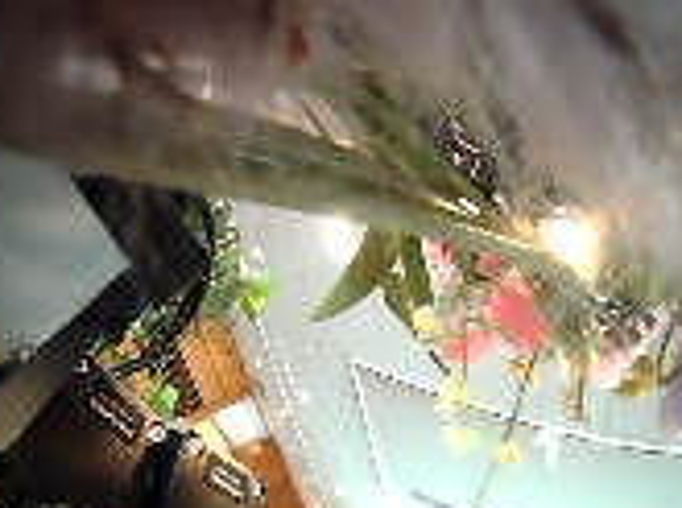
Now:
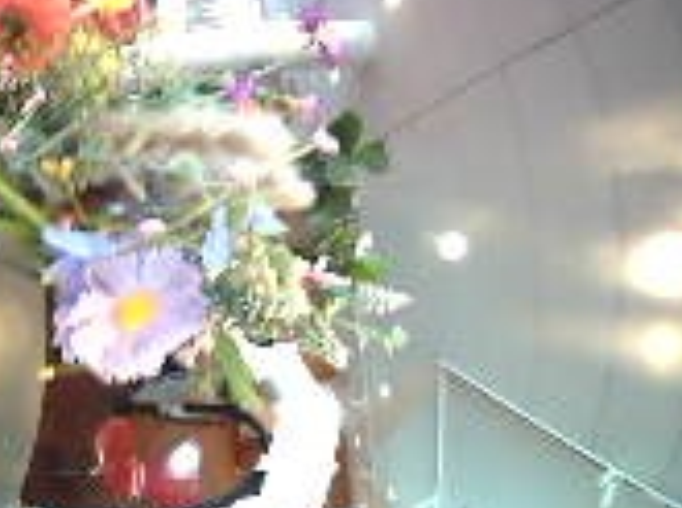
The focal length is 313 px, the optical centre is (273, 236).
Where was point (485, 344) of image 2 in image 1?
[390, 336]
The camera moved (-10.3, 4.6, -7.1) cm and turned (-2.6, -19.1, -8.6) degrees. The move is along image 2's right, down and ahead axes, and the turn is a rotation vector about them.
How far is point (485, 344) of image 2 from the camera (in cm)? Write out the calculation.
In image 1: (390, 336)
Lens distortion: too large to triangulate
Depth ≈ 203.1 cm
